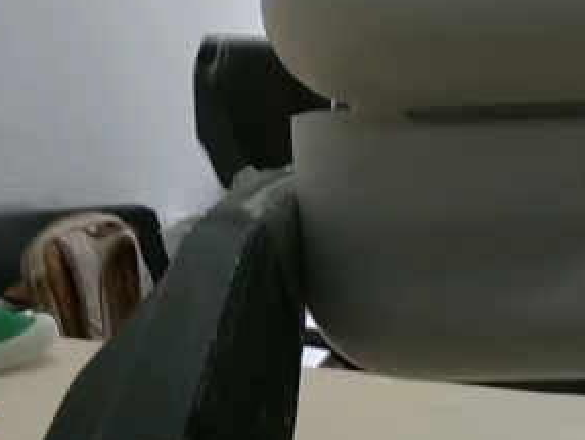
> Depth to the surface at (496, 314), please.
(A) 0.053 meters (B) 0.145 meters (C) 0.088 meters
(C)
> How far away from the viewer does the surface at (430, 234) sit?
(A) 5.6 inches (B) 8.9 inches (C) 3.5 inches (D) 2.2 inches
(C)
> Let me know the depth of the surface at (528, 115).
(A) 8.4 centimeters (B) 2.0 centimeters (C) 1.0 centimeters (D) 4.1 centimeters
(A)
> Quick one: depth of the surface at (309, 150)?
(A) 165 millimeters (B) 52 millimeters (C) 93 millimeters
(C)
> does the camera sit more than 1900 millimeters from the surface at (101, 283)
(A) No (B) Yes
(A)
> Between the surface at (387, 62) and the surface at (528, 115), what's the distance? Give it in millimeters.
17 millimeters.
